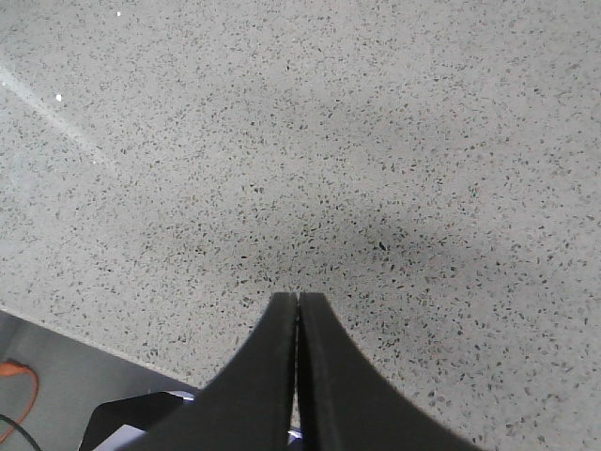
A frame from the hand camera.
1. How far back from the lens is the surface at 516,248? (Unit: m) Answer in a sentence.
It's 0.254 m away.
2. Tell me the distance from the camera to the surface at 257,256. (Unit: m) Answer in a sentence.
I'd estimate 0.274 m.
3. Check whether the distance from the camera to the surface at 109,163 is below 0.5 m. Answer yes or no.
yes
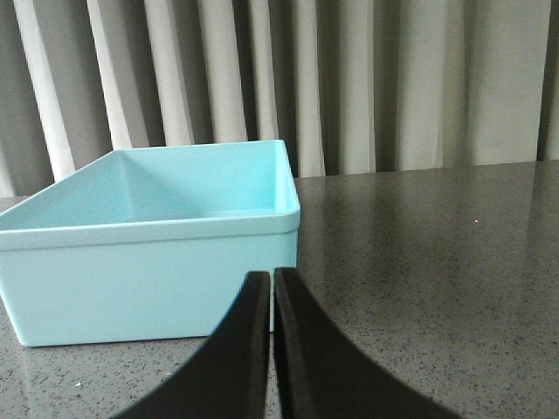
4. How far back from the lens is the surface at 233,253? (Unit: m) Answer in a sentence.
It's 0.306 m away.
5. Tell me the distance from the camera to the surface at 354,325. (Unit: m) Answer in a sentence.
I'd estimate 0.340 m.
6. Check whether the distance from the camera to the surface at 226,374 is below 0.033 m. Answer yes or no.
no
